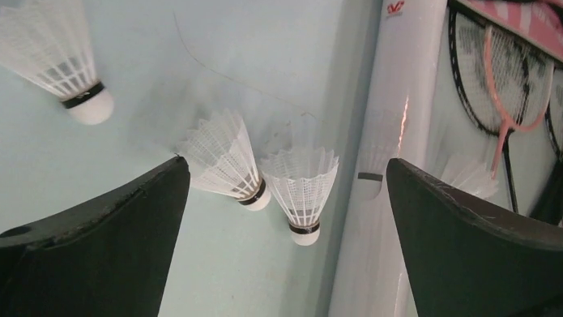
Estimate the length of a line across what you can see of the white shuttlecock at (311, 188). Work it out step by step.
True size ≈ 4.9 cm
Endpoints: (280, 204), (335, 178)
Size in pixels = √((335 − 280)² + (204 − 178)²) = 61 px
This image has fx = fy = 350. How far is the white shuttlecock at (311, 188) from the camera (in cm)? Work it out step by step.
Distance = focal length × true size ÷ size in pixels = 350 × 4.9 ÷ 61 = 28.1 cm
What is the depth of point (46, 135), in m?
0.22
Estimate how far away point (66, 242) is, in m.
0.07
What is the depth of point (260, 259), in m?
0.29
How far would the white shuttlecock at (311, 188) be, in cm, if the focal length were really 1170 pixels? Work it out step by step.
Distance = focal length × true size ÷ size in pixels = 1170 × 4.9 ÷ 61 = 94.0 cm
